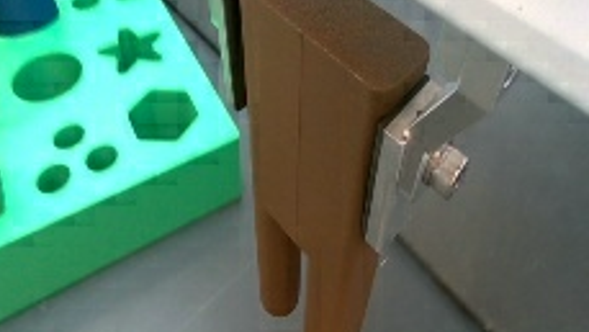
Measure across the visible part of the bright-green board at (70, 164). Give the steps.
Actual span ≈ 18.1 cm
Opposite edges: (6, 40), (117, 255)
Span in pixels = √((117 - 6)² + (255 - 40)²) = 242 px
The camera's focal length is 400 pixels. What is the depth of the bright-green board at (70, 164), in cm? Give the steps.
Depth = focal length · actual span / span in pixels = 400 · 18.1 / 242 = 29.9 cm
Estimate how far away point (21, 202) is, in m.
0.254
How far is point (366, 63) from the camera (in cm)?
10.5
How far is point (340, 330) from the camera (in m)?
0.175
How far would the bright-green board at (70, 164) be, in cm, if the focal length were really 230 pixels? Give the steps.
Depth = focal length · actual span / span in pixels = 230 · 18.1 / 242 = 17.2 cm
